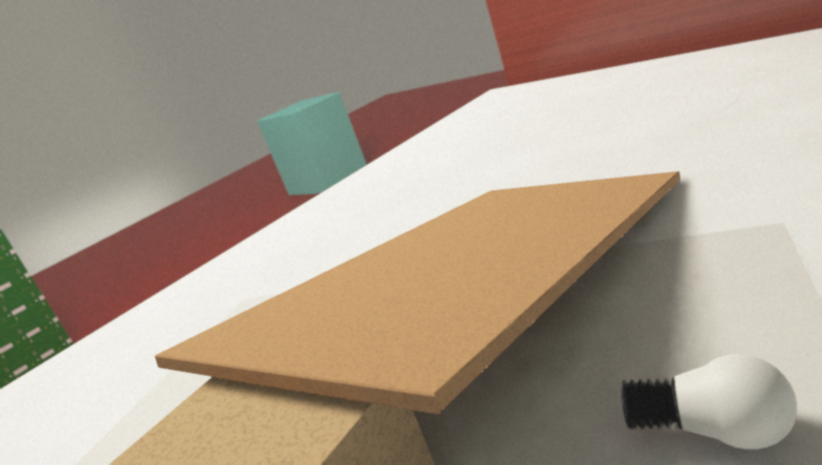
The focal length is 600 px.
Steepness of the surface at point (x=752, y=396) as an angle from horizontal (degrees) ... 46°
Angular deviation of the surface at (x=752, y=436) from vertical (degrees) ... 5°
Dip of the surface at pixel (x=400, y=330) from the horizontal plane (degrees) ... 12°
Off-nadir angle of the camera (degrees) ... 70°
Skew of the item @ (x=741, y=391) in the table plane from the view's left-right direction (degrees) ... 20°
